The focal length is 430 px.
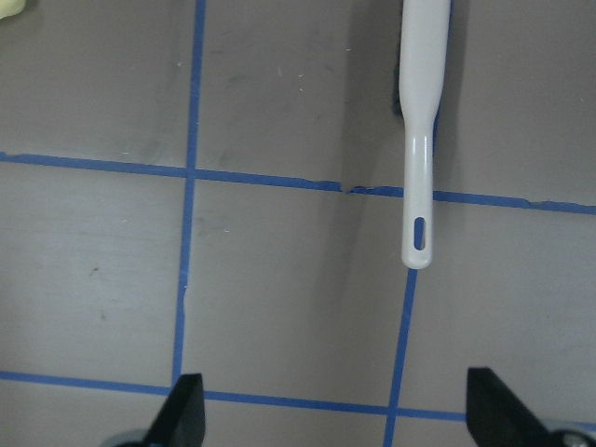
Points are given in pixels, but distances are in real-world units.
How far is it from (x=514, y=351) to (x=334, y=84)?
33.9cm

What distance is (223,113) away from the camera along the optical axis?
0.428 m

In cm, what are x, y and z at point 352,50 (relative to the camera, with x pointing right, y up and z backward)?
(5.2, 16.9, -41.7)

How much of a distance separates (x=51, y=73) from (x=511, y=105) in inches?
17.83

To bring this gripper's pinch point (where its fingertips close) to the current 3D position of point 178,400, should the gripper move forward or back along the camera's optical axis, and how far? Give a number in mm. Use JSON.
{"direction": "back", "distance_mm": 35}

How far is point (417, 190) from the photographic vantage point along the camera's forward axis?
1.201ft

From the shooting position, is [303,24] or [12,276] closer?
[303,24]

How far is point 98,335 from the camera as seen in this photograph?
0.465 metres

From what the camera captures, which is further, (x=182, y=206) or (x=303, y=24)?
(x=182, y=206)

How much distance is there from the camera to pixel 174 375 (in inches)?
18.53

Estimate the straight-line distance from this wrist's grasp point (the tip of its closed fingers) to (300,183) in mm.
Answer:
295

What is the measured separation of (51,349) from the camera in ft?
1.534

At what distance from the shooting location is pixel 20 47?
420 millimetres

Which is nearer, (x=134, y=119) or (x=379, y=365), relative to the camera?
(x=134, y=119)

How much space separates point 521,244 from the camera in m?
0.444

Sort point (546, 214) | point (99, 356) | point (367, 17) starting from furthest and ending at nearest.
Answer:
point (99, 356) > point (546, 214) > point (367, 17)

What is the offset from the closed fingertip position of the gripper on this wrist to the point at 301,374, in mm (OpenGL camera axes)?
(-10, -105, -309)

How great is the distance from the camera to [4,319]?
46.3 cm

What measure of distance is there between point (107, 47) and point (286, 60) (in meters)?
0.174

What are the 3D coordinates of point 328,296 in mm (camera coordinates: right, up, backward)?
(31, -75, -455)

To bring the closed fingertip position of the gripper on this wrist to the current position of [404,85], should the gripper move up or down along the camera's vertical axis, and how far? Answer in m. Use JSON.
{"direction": "up", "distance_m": 0.179}

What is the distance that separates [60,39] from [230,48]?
0.165 m

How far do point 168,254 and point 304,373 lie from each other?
0.635 ft

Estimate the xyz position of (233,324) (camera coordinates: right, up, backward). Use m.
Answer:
(-0.070, -0.106, -0.461)

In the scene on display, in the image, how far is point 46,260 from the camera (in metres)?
0.452

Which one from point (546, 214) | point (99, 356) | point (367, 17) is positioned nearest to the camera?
point (367, 17)

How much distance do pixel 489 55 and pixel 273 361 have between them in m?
0.380
